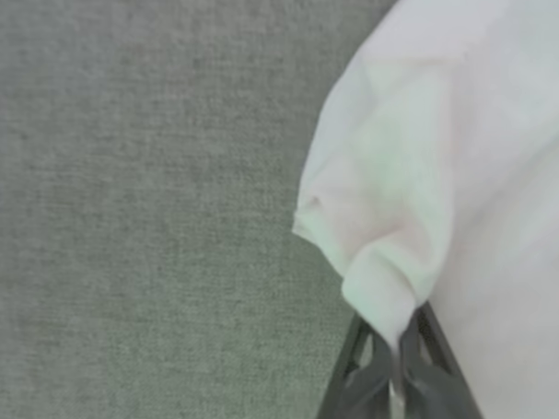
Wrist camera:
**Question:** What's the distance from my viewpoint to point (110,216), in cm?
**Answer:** 13.8

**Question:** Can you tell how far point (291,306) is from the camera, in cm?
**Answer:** 12.6

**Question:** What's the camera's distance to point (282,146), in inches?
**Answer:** 4.8

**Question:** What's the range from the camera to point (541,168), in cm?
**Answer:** 9.5

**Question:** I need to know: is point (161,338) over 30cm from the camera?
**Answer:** No

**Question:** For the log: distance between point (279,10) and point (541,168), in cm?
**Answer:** 7.6

